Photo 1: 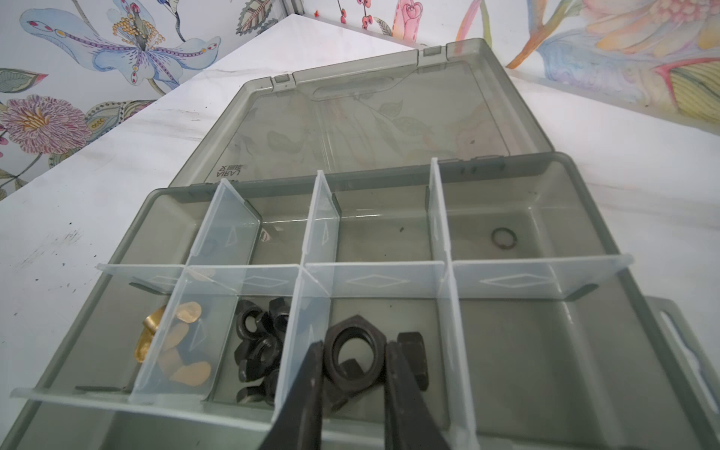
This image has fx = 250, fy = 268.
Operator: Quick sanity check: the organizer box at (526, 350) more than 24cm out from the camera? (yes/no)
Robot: No
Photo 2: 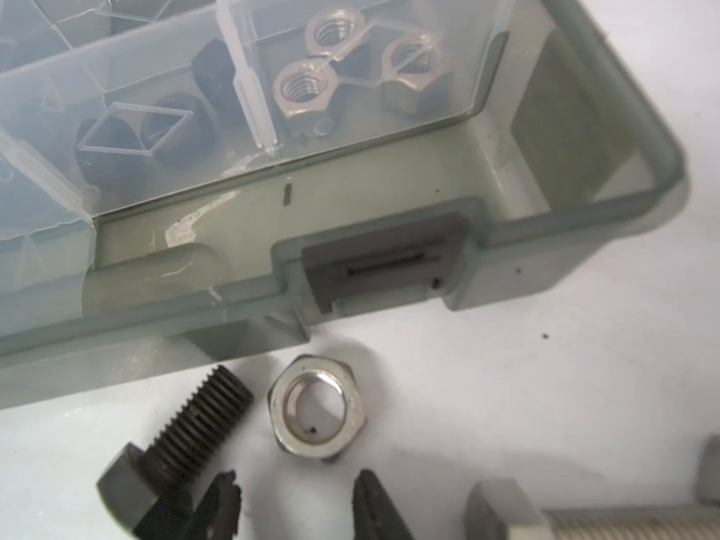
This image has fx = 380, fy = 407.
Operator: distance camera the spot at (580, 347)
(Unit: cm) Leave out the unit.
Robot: 11.3
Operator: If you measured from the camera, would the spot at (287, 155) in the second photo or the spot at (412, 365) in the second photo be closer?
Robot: spot at (412, 365) in the second photo
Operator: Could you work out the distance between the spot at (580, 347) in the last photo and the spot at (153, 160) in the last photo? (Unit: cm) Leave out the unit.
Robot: 13.5
